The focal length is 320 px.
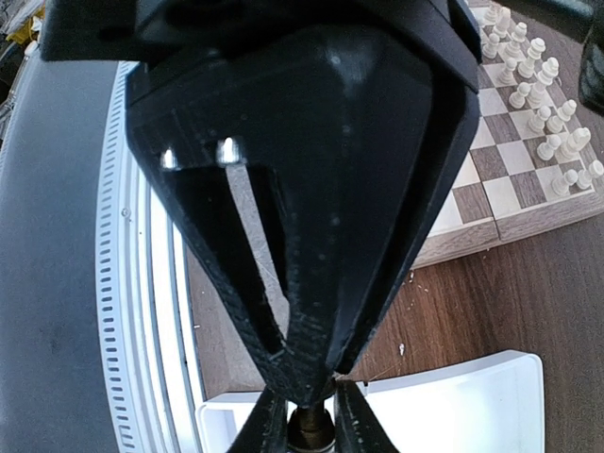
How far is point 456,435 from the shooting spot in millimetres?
206

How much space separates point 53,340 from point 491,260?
50.3 cm

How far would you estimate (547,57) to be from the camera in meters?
0.282

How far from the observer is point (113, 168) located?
1.145 ft

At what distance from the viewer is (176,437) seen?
0.252m

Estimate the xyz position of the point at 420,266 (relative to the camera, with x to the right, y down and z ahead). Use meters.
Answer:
(0.092, 0.034, 0.247)

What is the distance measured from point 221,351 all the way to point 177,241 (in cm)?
11.7

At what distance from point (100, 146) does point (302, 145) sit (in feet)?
1.460

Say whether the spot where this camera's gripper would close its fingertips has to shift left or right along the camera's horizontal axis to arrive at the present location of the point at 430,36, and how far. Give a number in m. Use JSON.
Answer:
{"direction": "right", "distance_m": 0.016}

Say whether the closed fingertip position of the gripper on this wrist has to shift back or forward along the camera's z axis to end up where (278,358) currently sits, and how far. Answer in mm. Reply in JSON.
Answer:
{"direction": "back", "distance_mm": 20}

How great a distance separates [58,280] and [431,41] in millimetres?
454

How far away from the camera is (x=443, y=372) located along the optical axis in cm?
21.4

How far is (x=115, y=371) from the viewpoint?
0.279 metres

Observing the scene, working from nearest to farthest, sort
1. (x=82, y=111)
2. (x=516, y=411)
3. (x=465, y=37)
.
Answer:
(x=465, y=37)
(x=516, y=411)
(x=82, y=111)

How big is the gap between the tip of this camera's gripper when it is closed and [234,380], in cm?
19.9

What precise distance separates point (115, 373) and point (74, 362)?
0.075 m

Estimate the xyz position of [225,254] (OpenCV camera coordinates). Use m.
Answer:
(-0.018, 0.007, 0.071)

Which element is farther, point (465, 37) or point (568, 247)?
point (568, 247)

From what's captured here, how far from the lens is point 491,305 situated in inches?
9.21

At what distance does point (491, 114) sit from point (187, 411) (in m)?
0.399

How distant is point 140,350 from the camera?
279 mm

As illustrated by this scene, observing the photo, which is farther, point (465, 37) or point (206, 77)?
point (465, 37)

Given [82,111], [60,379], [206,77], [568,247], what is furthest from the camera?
[82,111]

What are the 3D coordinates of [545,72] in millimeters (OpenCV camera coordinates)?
(213, -136, 208)

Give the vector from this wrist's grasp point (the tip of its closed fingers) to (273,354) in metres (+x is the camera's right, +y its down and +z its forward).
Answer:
(-0.010, -0.023, -0.020)

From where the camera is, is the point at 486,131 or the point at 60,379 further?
the point at 60,379

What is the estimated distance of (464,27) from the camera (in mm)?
63
